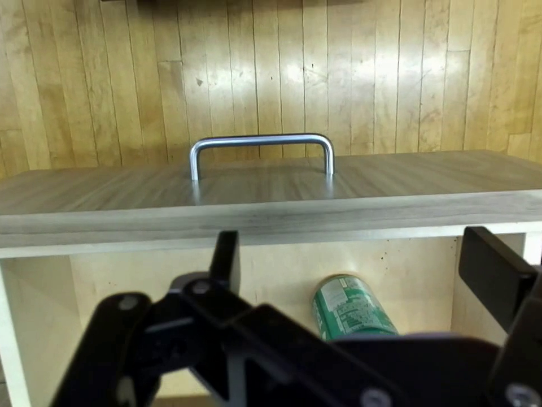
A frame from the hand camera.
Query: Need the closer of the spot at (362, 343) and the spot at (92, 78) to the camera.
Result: spot at (362, 343)
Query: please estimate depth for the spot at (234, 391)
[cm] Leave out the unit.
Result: 10.1
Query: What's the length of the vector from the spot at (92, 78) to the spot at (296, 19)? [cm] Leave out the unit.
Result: 48.4
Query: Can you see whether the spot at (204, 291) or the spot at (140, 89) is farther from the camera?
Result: spot at (140, 89)
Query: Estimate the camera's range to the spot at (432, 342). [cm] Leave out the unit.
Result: 9.7
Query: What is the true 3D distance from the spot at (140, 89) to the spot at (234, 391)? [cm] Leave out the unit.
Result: 95.8
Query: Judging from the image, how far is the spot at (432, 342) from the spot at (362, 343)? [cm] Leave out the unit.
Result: 1.7
